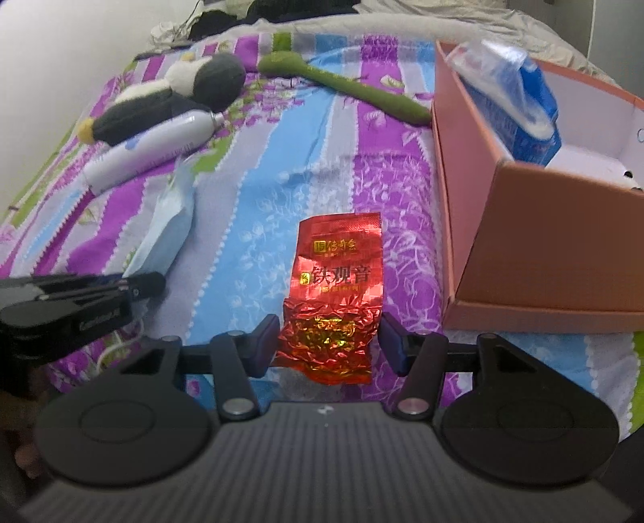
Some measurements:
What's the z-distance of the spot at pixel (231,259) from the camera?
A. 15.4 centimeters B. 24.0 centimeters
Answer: B
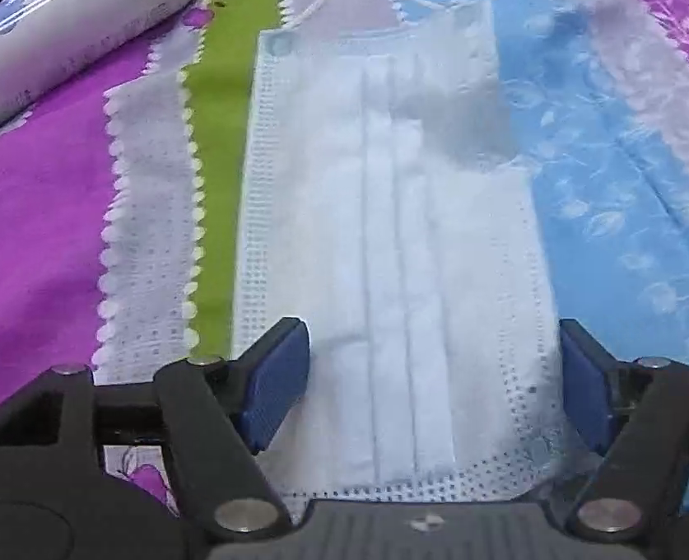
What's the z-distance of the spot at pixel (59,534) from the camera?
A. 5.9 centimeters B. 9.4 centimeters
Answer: A
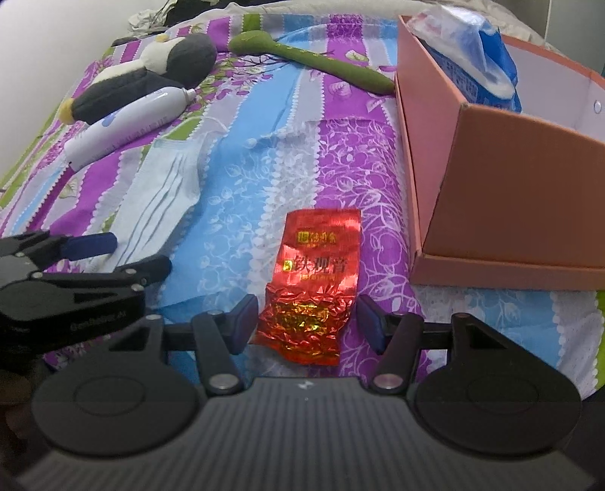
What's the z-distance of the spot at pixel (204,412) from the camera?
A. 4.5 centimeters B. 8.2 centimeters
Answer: A
